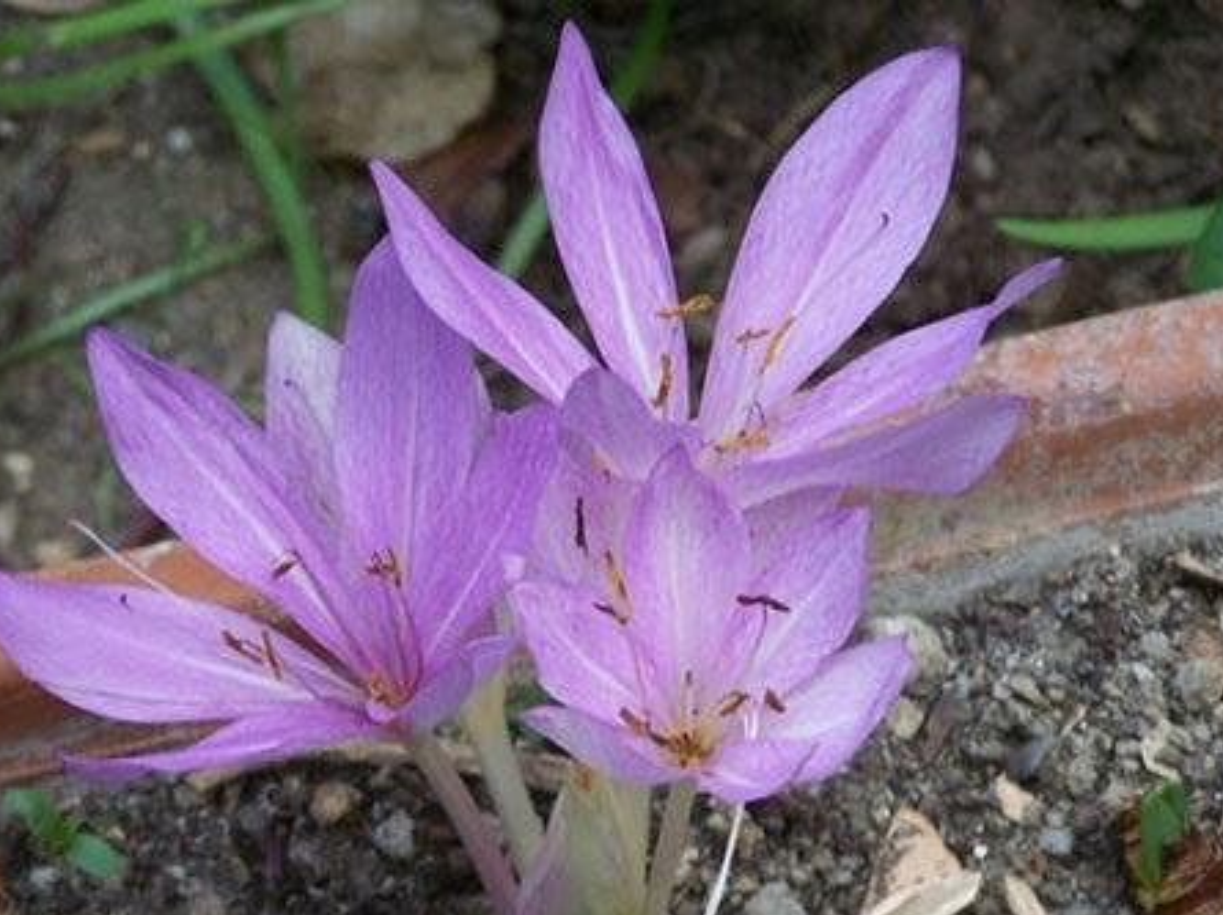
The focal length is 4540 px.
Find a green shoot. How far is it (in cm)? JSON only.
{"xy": [1111, 229], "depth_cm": 78.0}
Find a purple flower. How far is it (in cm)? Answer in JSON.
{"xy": [765, 300], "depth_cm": 55.1}
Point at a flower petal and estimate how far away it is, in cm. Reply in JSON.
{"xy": [141, 649], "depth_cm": 54.7}
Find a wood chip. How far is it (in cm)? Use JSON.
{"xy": [902, 897], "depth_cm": 62.6}
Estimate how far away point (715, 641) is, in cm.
53.0
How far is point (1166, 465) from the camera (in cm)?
65.8
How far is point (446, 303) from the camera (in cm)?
53.1
